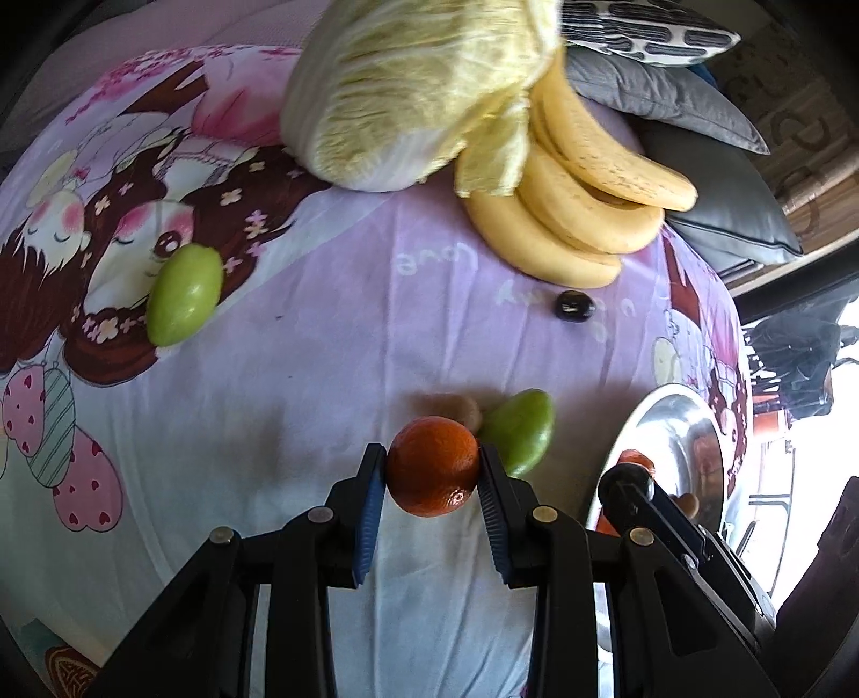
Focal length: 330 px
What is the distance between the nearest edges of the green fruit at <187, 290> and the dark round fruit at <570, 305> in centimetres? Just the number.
19.8
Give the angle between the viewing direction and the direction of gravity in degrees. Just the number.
24
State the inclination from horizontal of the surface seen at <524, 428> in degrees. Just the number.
18
